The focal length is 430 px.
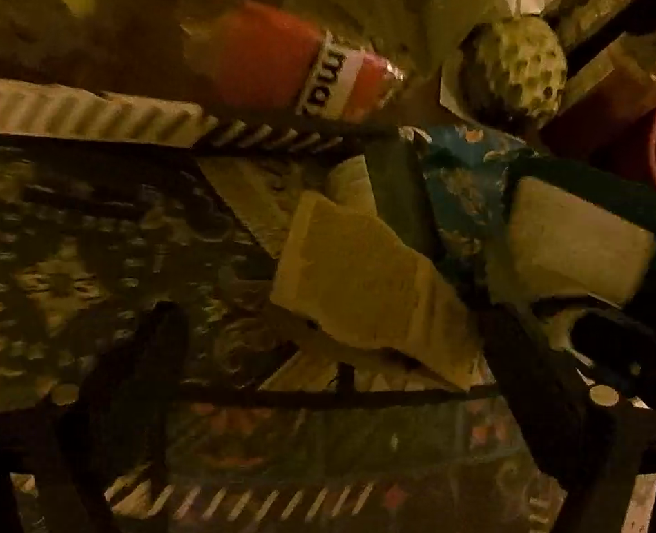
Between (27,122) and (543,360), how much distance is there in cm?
15.6

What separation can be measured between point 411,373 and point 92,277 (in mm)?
134

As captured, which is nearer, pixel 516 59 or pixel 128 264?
pixel 128 264

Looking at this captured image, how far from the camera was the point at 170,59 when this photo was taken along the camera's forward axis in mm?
139

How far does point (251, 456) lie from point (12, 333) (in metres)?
0.100

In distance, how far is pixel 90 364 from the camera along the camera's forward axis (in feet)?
0.441

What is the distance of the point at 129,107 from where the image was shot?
117mm

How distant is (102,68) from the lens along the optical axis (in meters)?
0.127

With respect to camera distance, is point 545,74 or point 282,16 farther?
point 545,74

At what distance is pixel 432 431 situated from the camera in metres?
0.175

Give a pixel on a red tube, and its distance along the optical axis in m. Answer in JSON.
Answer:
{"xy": [292, 61], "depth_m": 0.135}

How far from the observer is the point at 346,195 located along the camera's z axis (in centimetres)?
15.8

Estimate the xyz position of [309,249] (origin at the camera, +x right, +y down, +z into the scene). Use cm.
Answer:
(-0.5, -0.5, 12.2)

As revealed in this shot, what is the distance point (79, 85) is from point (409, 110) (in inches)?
6.76

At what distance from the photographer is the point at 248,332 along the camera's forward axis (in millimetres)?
160

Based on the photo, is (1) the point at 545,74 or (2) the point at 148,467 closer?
(2) the point at 148,467

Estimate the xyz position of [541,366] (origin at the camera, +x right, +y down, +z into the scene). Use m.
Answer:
(0.045, 0.023, 0.082)

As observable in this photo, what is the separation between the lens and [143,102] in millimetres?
119
